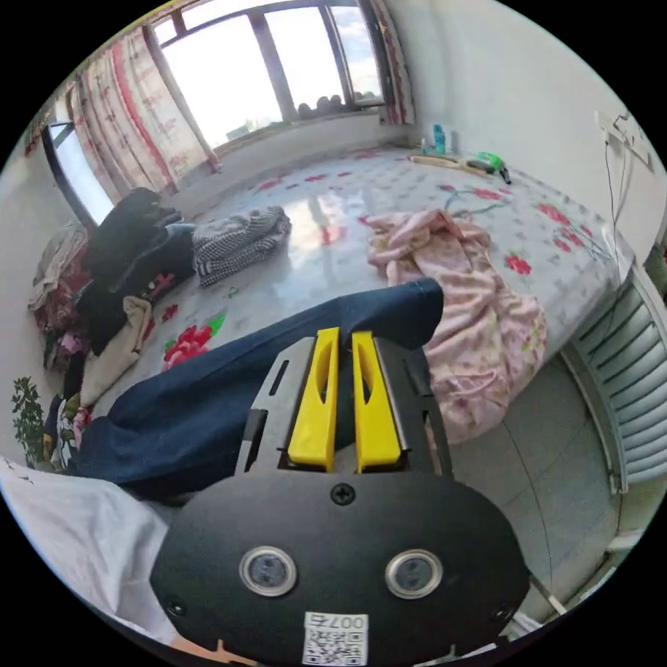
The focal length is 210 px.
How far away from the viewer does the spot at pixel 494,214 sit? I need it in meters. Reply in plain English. It's about 0.557 metres away.
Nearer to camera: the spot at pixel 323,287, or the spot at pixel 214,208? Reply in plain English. It's the spot at pixel 323,287.
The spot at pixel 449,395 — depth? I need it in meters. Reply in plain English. The camera is 0.290 metres from the spot at pixel 449,395.
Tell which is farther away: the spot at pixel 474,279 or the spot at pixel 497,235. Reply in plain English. I'd go with the spot at pixel 497,235.
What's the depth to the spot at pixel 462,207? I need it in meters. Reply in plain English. 0.606 metres, roughly.
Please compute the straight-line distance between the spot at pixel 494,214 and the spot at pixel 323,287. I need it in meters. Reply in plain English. Approximately 0.712 metres.
